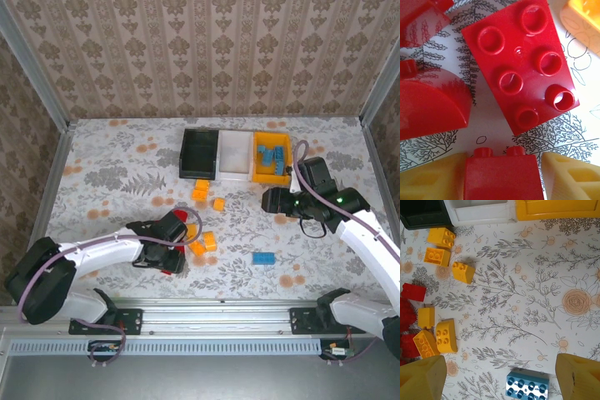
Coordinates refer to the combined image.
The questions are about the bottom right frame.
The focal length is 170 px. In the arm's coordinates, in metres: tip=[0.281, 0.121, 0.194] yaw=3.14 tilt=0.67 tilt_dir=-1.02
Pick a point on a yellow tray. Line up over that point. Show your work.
Yellow tray: at (561, 209)
Where the gripper would land: (544, 333)
Error right in the picture ≈ 0.038 m
Error up in the picture ≈ 0.172 m
Picture right, in the arm's axes = (cos(yaw), sin(yaw)) = (cos(3.14), sin(3.14)) = (-1.000, 0.002)
Picture up, in the arm's axes = (-sin(yaw), cos(yaw)) = (-0.002, -1.000)
Move = error right * picture right + error up * picture up = 0.038 * (-1.000, 0.002) + 0.172 * (-0.002, -1.000) = (-0.038, -0.172) m
New position = tip + move = (0.281, 0.121) + (-0.038, -0.172) = (0.243, -0.051) m
Length of the move = sqrt((-0.038)^2 + (-0.172)^2) = 0.176 m
Lined up before the move (within 0.02 m)? 0.176 >= 0.02, so no
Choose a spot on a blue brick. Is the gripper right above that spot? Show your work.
Blue brick: at (527, 385)
Where the gripper would land: (544, 333)
Error right in the picture ≈ -0.025 m
Error up in the picture ≈ -0.075 m
Picture right, in the arm's axes = (cos(yaw), sin(yaw)) = (cos(3.14), sin(3.14)) = (-1.000, 0.002)
Picture up, in the arm's axes = (-sin(yaw), cos(yaw)) = (-0.002, -1.000)
Move = error right * picture right + error up * picture up = -0.025 * (-1.000, 0.002) + (-0.075) * (-0.002, -1.000) = (0.025, 0.075) m
New position = tip + move = (0.281, 0.121) + (0.025, 0.075) = (0.306, 0.196) m
Length of the move = sqrt(0.025^2 + 0.075^2) = 0.079 m
Lined up (within 0.02 m)? 0.079 >= 0.02, so no
